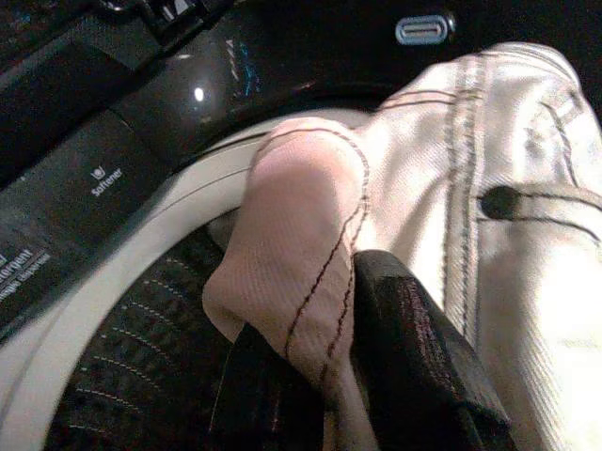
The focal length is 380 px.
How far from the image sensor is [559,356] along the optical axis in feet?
0.239

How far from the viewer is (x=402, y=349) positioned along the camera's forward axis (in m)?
0.060

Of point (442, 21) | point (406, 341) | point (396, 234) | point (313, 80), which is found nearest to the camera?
point (406, 341)

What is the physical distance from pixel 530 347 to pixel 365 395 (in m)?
0.038

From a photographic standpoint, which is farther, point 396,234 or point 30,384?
point 30,384

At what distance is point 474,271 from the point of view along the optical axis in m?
0.093

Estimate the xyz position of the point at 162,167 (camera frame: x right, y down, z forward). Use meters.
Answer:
(-0.127, -0.051, 0.339)

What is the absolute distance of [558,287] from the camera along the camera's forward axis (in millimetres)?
84

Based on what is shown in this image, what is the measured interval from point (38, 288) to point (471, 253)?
1.084 ft

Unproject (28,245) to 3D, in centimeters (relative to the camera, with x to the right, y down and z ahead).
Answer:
(-20.7, 1.6, 28.4)

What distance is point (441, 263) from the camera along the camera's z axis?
0.098m

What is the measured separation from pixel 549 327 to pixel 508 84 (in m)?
0.081

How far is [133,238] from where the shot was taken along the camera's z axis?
0.390m

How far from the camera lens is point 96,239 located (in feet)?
1.046

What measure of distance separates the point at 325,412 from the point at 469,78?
0.114 meters

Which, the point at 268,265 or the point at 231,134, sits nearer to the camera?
the point at 268,265

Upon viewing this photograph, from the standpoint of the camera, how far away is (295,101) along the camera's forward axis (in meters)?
0.338

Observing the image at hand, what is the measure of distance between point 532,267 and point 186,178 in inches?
13.56

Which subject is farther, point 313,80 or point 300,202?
point 313,80

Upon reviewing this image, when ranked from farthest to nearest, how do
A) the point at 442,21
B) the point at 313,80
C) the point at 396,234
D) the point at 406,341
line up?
the point at 313,80 → the point at 442,21 → the point at 396,234 → the point at 406,341

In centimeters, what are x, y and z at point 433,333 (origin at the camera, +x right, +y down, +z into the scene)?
(2.1, 1.7, 6.1)

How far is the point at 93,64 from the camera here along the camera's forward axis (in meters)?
0.264

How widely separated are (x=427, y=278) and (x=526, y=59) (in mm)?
90
